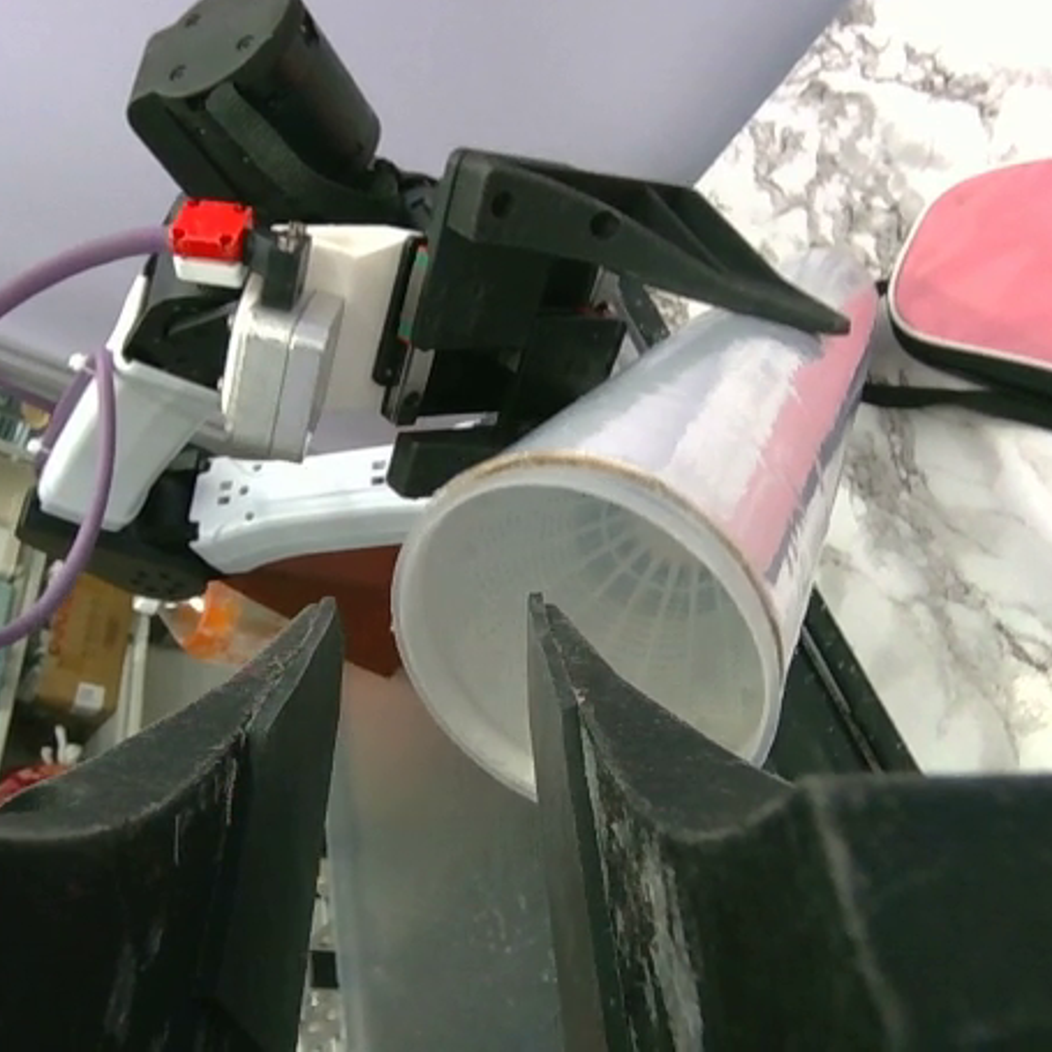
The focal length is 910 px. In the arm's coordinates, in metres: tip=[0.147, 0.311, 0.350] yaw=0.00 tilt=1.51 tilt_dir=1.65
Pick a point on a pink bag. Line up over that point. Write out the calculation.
Pink bag: at (1048, 283)
Spot straight below the gripper: right of the picture
Error right in the picture ~ 0.042 m, ignoring height (the point only appears left of the landing spot because of the viewpoint)
Error up in the picture ~ 0.252 m
Picture right, in the arm's axes = (cos(yaw), sin(yaw)) = (cos(0.00), sin(0.00)) = (1.000, 0.000)
Picture up, in the arm's axes = (-sin(yaw), cos(yaw)) = (0.000, 1.000)
Move = error right * picture right + error up * picture up = 0.042 * (1.000, 0.000) + 0.252 * (0.000, 1.000) = (0.042, 0.252) m
Goal = tip + move = (0.147, 0.311) + (0.042, 0.252) = (0.189, 0.563) m
Length of the move = sqrt(0.042**2 + 0.252**2) = 0.255 m
Already lined up (within 0.02 m)? 0.255 >= 0.02, so no
